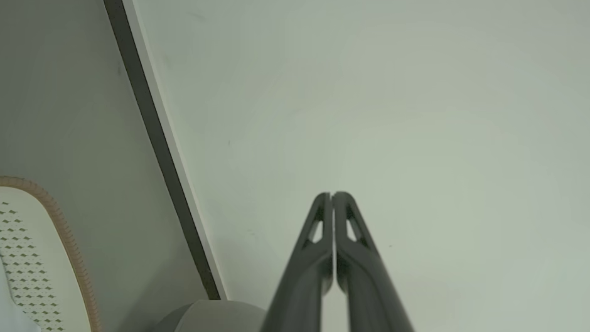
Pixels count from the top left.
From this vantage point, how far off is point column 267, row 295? Somewhere near 100.7 centimetres.
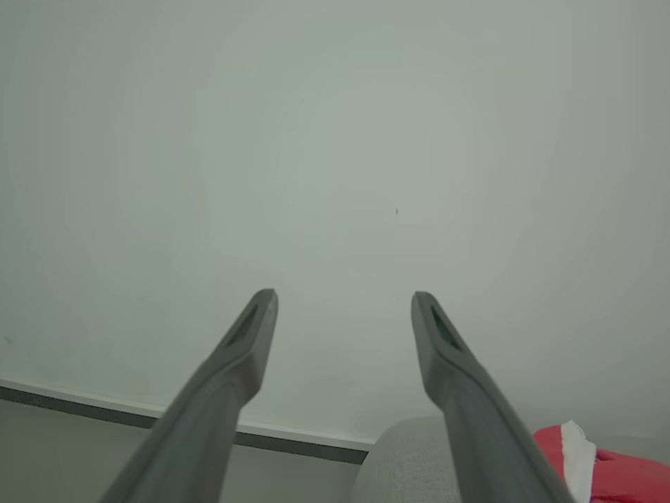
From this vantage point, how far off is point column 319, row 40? Somewhere near 58.5 centimetres.
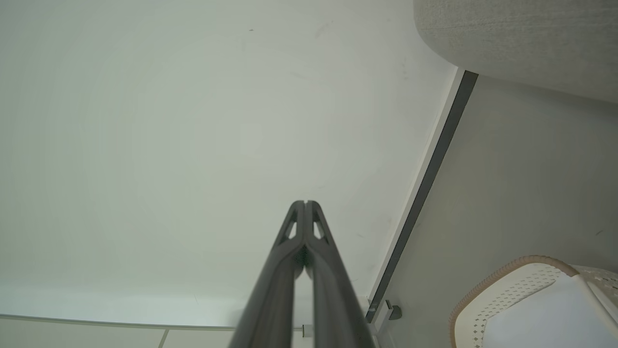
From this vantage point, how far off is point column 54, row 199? Somewhere near 72.5 centimetres.
